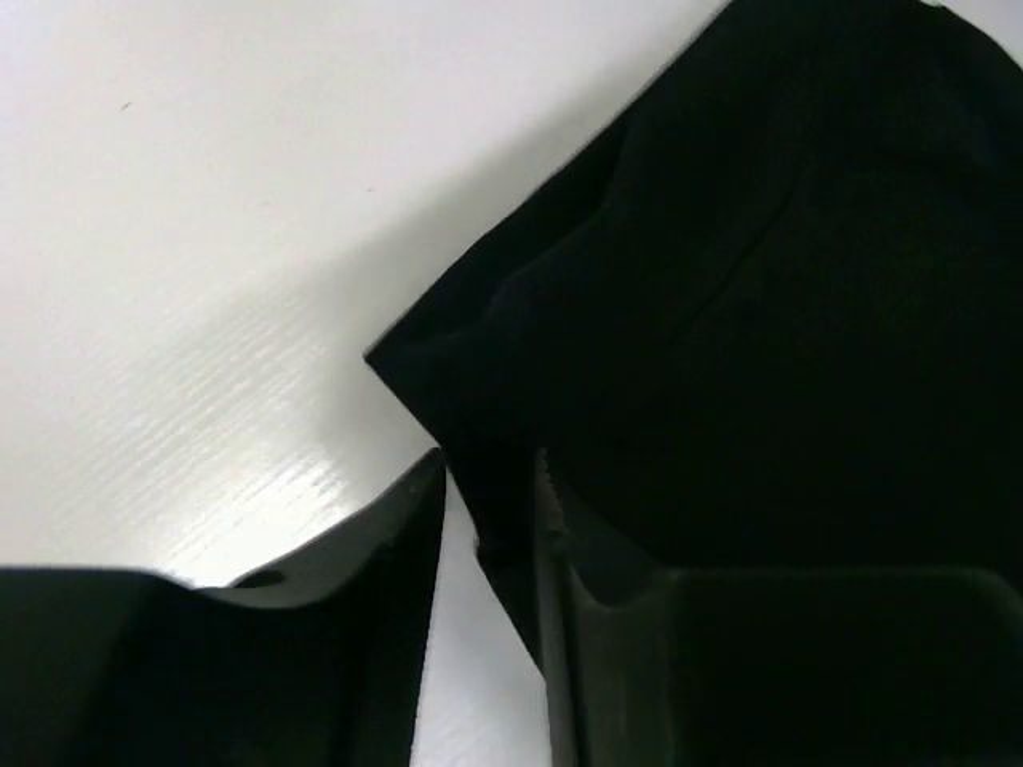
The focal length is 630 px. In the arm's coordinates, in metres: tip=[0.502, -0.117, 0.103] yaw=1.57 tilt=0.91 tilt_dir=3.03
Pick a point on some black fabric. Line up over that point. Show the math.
Black fabric: at (747, 318)
Spot straight below the gripper: (467, 442)
Gap right in the image ≈ 0.106 m
Gap up in the image ≈ 0.046 m
Image right, in the arm's axes = (cos(yaw), sin(yaw)) = (cos(1.57), sin(1.57)) = (0.001, 1.000)
Image up, in the arm's axes = (-sin(yaw), cos(yaw)) = (-1.000, 0.001)
Move = gap right × image right + gap up × image up = 0.106 × (0.001, 1.000) + 0.046 × (-1.000, 0.001) = (-0.046, 0.106) m
Goal = tip + move = (0.502, -0.117) + (-0.046, 0.106) = (0.456, -0.011) m
Distance to move = √((-0.046)² + 0.106²) = 0.116 m
Lined up before the move (within 0.02 m)? 0.116 ≥ 0.02, so no
